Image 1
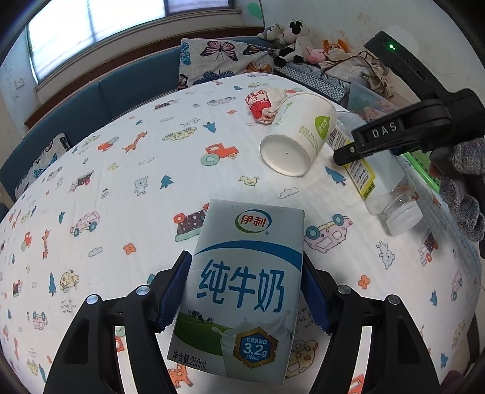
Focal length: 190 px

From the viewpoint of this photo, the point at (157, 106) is 307 mm away.
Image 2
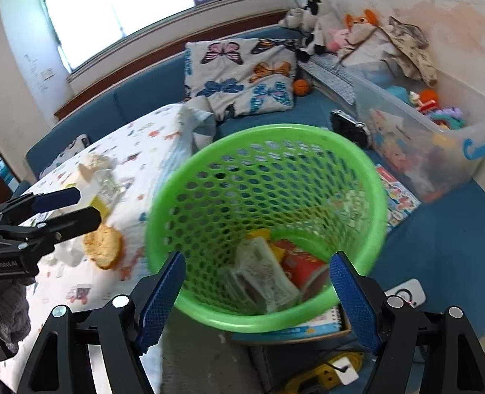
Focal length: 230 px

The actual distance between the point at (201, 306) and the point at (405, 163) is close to 571 mm.
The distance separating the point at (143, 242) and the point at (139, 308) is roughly 198 mm.
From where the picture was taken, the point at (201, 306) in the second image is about 183 mm away.
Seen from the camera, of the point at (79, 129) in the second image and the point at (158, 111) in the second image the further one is the point at (79, 129) in the second image.
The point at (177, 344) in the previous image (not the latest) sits 69 mm from the camera.
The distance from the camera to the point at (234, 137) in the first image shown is 229 mm.
